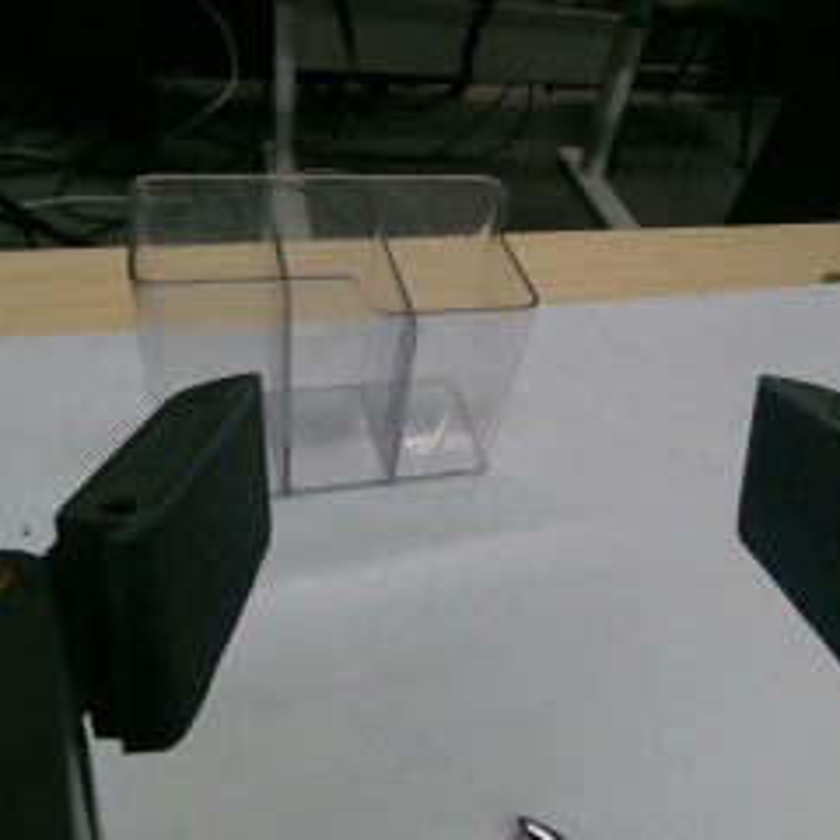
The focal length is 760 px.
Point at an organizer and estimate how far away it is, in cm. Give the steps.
Position in the image: (327, 281)
Endpoints: (141, 334), (526, 334)
Apparent size = 526 − 141 = 385 px
Actual size ≈ 12.4 cm
Depth = focal length × actual size ÷ apparent size = 760 × 12.4 ÷ 385 = 24.5 cm
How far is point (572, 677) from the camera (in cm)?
25.6
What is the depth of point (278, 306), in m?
0.231
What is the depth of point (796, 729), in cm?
25.5
